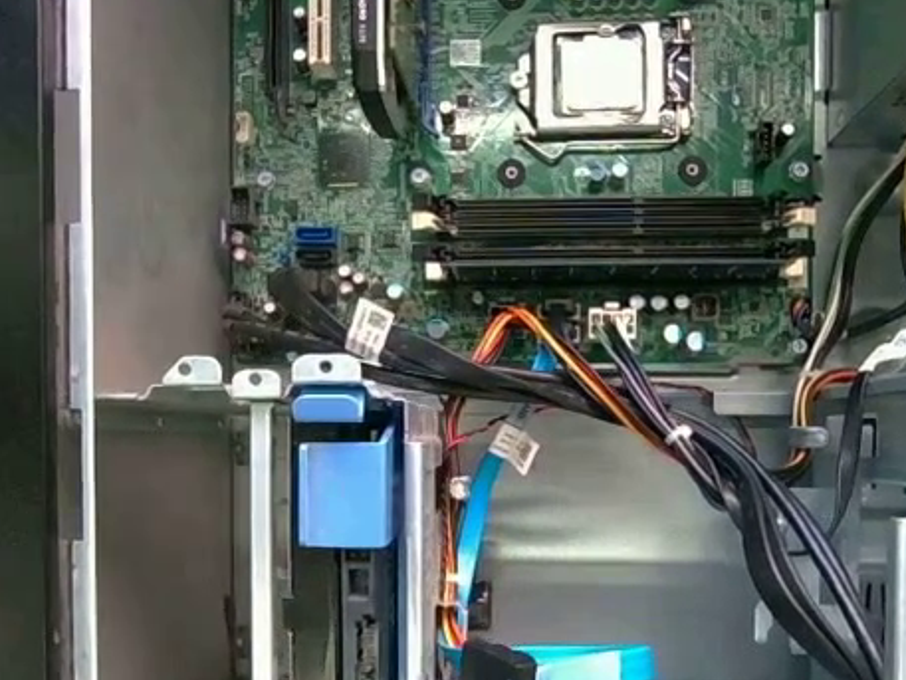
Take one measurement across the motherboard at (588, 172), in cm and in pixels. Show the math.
True size ≈ 24.2 cm
Edges: (234, 172), (813, 172)
Size in the image = 813 − 234 = 579 px
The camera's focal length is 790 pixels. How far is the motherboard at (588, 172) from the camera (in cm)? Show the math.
Depth = focal length × true size ÷ size in the image = 790 × 24.2 ÷ 579 = 33.0 cm
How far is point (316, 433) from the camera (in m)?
0.199
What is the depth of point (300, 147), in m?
0.333
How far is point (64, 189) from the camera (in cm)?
18.5
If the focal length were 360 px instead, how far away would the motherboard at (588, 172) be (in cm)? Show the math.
Depth = focal length × true size ÷ size in the image = 360 × 24.2 ÷ 579 = 15.0 cm
